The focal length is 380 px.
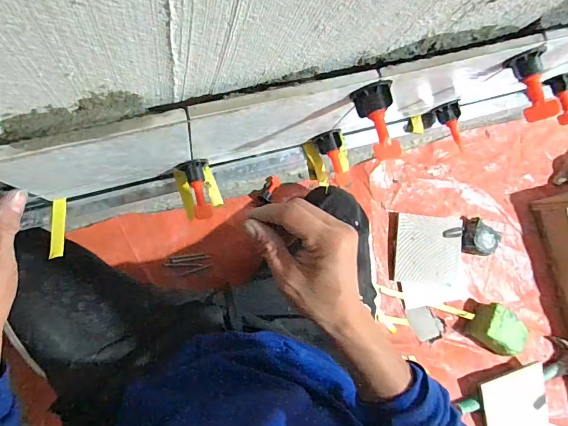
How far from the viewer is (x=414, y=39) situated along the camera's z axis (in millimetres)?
308

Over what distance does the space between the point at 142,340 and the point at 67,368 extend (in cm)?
9.8

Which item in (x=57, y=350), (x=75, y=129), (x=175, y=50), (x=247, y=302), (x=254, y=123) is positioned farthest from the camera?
(x=247, y=302)

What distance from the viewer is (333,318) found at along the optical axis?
321 millimetres

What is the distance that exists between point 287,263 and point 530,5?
0.272 metres

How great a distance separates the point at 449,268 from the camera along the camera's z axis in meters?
0.896

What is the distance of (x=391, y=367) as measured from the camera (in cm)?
34.0

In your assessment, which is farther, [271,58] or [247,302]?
[247,302]

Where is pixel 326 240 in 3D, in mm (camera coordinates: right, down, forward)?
(32, 21, 296)

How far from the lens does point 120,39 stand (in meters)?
0.189

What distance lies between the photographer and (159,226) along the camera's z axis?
786 millimetres

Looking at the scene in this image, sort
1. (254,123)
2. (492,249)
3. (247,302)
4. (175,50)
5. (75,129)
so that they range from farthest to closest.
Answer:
(492,249) > (247,302) > (254,123) > (75,129) > (175,50)

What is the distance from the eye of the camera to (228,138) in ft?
1.127

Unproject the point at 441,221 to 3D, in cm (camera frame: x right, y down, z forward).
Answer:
(35.1, 1.9, 89.5)

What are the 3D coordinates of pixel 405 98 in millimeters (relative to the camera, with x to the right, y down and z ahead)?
(138, -132, 455)

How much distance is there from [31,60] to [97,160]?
0.124 m

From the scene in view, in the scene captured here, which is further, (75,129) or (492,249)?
(492,249)

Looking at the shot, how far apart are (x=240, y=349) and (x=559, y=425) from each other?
0.839 metres

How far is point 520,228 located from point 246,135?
0.859 meters

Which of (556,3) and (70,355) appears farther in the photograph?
(70,355)

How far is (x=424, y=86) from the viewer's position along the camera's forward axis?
44.5cm

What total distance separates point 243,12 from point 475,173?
0.872m

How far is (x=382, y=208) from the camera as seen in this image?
0.874 metres
